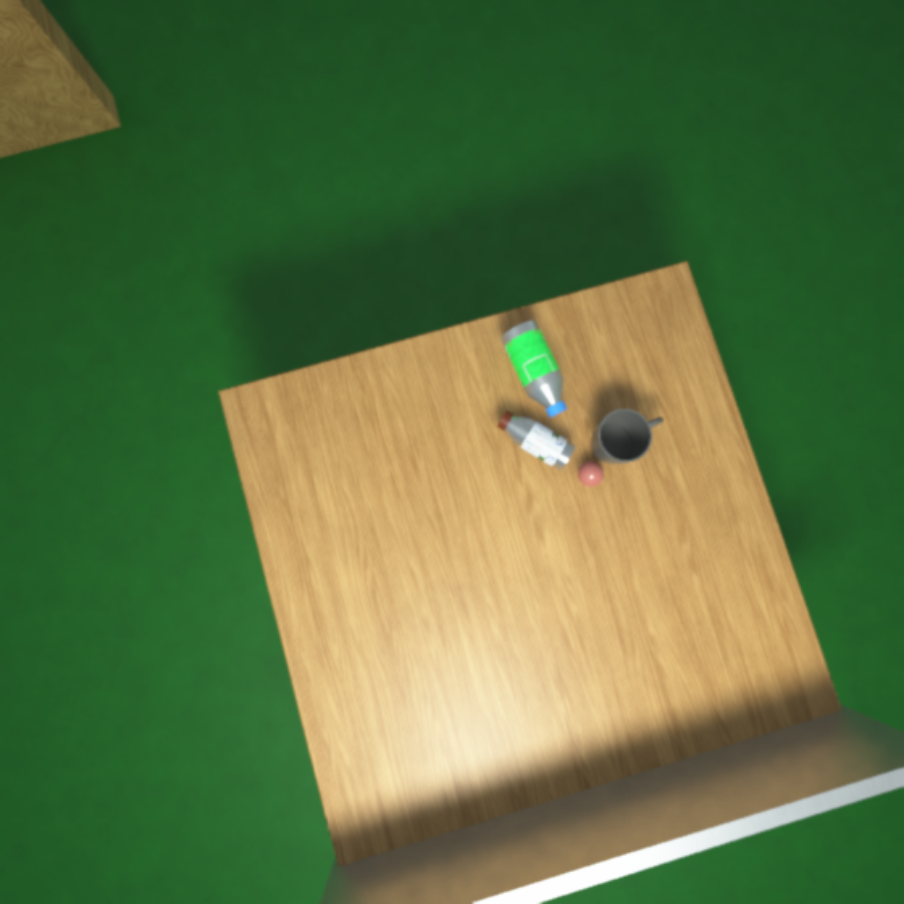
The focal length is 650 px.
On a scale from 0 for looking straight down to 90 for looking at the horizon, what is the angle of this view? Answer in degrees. 7
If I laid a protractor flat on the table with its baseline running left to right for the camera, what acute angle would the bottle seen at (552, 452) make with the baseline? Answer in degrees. 31
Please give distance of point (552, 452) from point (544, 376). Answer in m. 0.11
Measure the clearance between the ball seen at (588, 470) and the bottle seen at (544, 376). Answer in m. 0.09
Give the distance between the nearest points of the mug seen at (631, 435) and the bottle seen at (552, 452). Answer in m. 0.03
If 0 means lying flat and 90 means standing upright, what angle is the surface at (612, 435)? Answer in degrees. 0
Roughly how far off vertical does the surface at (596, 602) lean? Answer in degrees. 90
